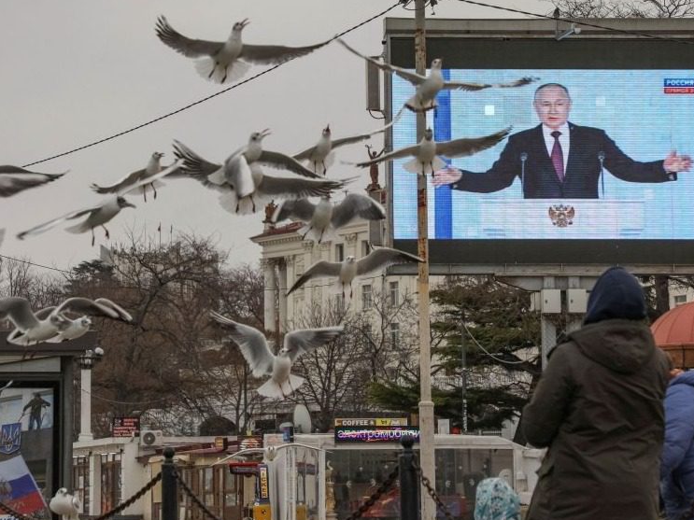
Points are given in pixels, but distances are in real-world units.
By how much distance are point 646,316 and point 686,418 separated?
3.78 ft

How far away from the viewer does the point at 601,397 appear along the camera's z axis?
12.6 meters

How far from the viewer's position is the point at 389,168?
47.4m

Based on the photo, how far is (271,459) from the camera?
199 feet

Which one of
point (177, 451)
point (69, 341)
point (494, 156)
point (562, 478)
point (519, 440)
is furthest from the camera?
point (177, 451)

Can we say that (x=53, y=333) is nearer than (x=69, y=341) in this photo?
Yes

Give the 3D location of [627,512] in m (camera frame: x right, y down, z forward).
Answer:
(1.25, 1.13, 12.51)

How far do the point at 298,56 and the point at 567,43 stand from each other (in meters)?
34.7

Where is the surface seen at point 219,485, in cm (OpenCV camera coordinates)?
(-329, 581, 7194)

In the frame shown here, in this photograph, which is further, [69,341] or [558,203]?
[558,203]

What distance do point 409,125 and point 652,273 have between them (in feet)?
17.1

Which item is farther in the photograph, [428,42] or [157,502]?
[157,502]

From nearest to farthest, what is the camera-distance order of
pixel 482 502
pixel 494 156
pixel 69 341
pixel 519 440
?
pixel 482 502
pixel 69 341
pixel 494 156
pixel 519 440

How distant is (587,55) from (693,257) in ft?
13.9

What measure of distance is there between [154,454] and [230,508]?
10.4 m

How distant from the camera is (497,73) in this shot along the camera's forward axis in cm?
5004

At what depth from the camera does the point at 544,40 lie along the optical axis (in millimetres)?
50825

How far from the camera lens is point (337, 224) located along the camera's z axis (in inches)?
674

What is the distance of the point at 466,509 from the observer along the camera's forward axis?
51.8m

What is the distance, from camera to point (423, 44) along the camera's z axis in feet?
132

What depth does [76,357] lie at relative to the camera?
87.2ft

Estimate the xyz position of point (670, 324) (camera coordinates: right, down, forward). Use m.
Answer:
(6.67, 1.33, 57.84)

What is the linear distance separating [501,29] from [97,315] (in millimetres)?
34516
